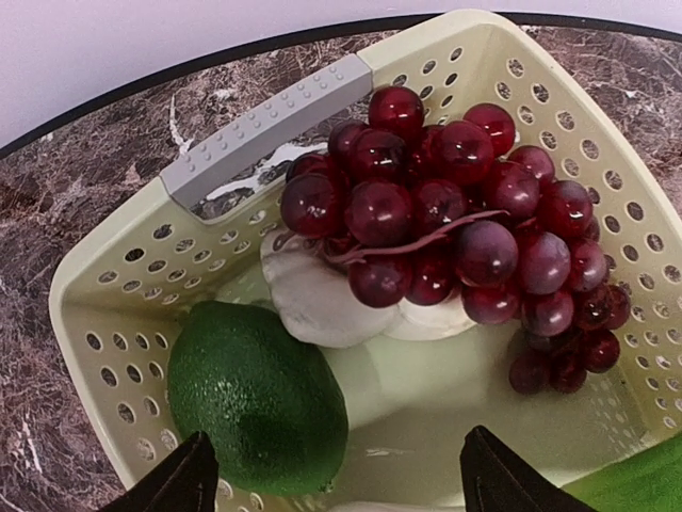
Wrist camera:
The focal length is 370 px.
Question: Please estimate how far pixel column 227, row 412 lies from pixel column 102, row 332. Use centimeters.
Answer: 6.0

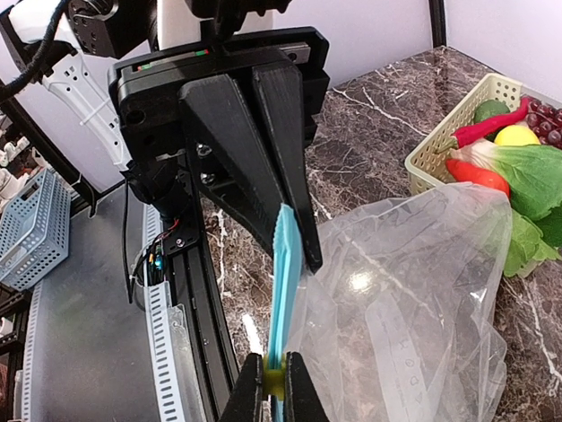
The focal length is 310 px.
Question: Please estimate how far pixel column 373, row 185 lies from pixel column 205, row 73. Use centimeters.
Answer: 38.6

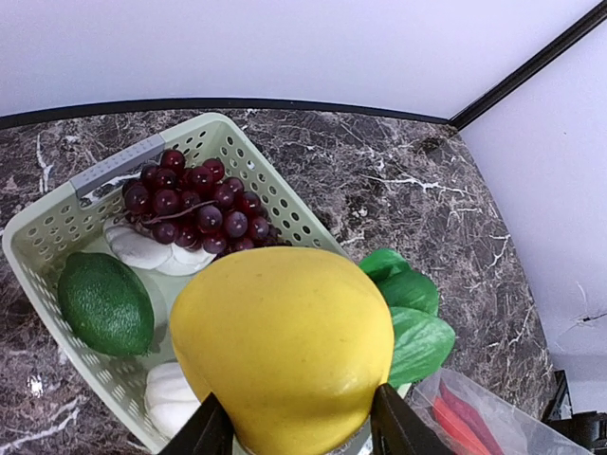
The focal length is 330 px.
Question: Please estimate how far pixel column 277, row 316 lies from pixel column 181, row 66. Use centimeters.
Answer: 35.3

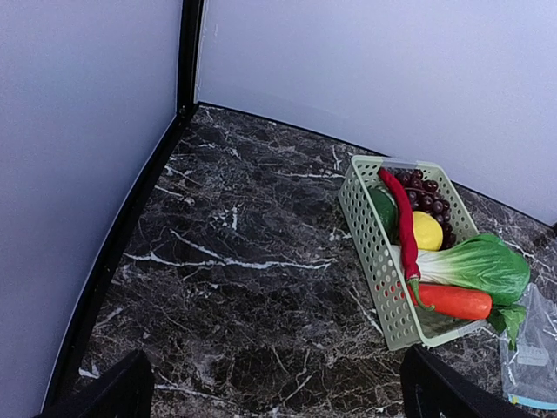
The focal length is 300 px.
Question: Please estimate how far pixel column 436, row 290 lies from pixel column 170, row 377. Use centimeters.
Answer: 34.4

